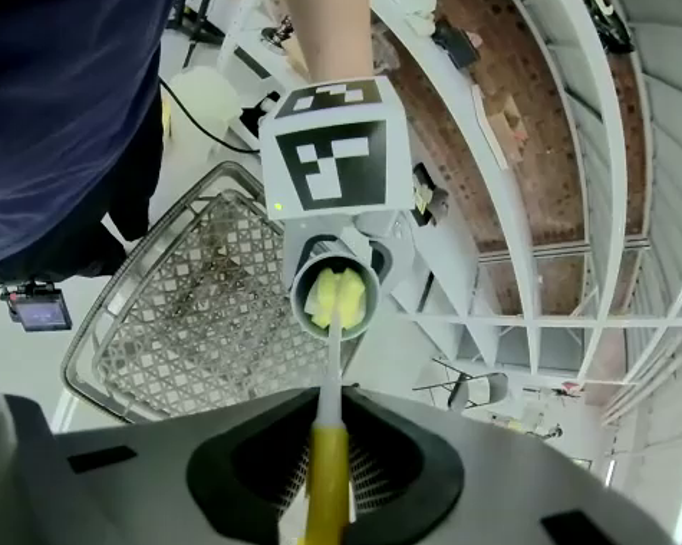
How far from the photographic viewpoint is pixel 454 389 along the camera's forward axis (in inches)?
65.16

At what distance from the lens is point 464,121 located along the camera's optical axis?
0.543 metres

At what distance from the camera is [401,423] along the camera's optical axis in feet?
0.220

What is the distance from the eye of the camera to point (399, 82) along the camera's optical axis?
0.968m

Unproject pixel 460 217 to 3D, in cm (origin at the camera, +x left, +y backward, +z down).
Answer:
(-88.1, -148.0, -41.2)

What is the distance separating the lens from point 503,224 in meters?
0.732

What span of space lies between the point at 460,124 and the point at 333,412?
0.774 metres

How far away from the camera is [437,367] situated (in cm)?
214.2

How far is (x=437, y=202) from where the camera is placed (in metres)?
1.094

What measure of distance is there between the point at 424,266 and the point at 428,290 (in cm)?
22.1

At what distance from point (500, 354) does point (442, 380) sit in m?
0.712

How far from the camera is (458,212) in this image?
4.804 feet

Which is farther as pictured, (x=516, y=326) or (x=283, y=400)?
(x=516, y=326)

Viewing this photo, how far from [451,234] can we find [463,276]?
1.028 ft

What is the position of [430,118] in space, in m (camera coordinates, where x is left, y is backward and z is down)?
(-0.516, -1.064, -0.892)

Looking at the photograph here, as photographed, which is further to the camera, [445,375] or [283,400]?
[445,375]

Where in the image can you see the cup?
(335, 291)

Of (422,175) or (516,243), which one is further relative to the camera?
(422,175)
